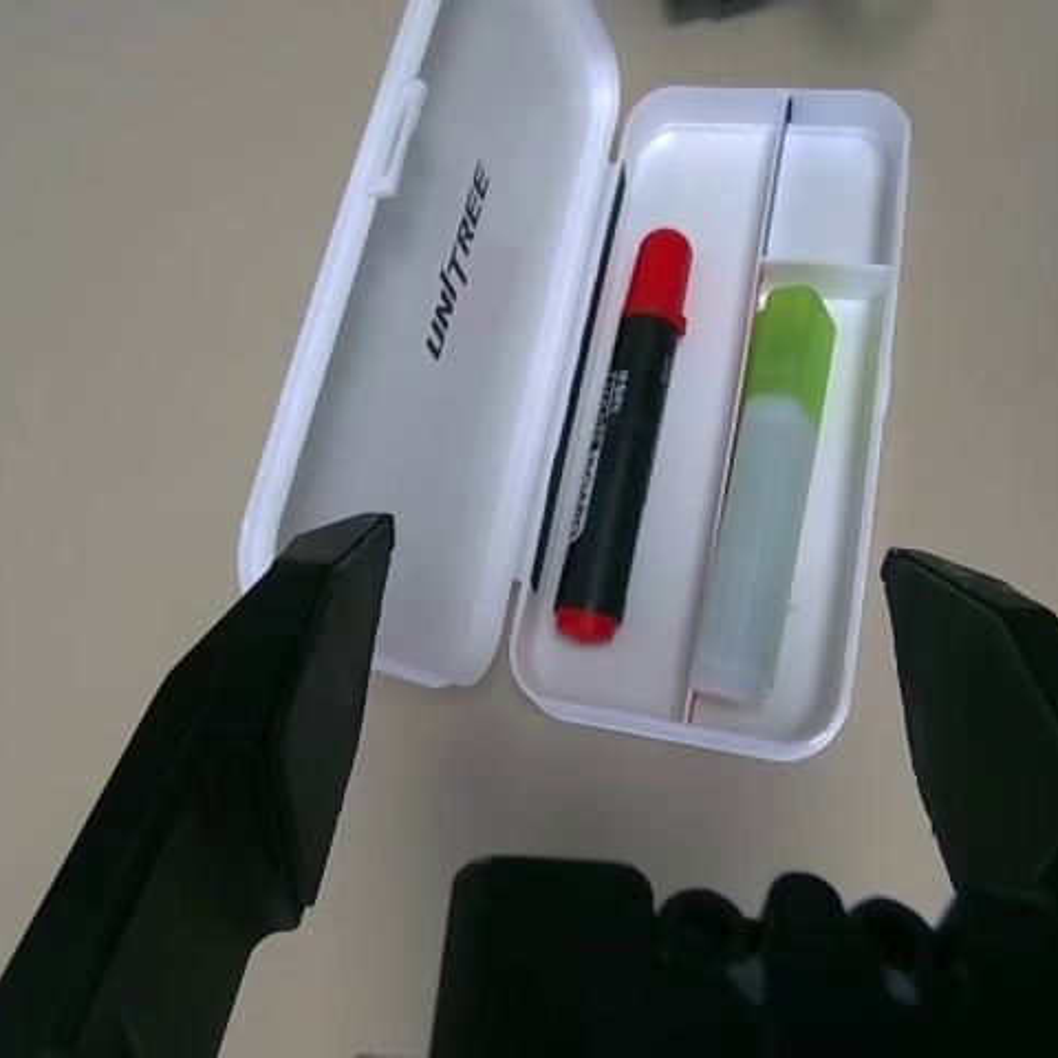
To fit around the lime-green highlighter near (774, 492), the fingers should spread 2.1 centimetres.
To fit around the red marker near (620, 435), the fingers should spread 1.7 centimetres.
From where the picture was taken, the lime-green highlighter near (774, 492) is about 22.2 centimetres away.
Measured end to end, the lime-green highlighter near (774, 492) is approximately 11.3 centimetres.
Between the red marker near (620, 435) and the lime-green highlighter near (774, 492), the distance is 4.4 centimetres.
